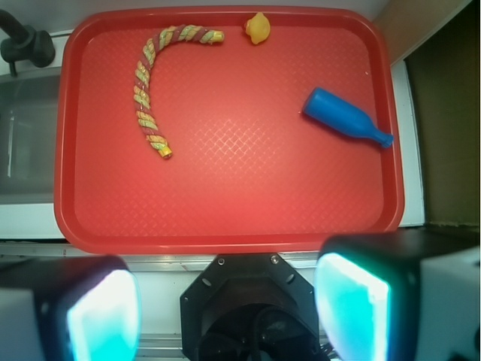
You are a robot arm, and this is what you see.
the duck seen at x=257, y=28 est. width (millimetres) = 31
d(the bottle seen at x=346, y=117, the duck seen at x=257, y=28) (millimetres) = 151
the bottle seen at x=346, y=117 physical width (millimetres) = 34
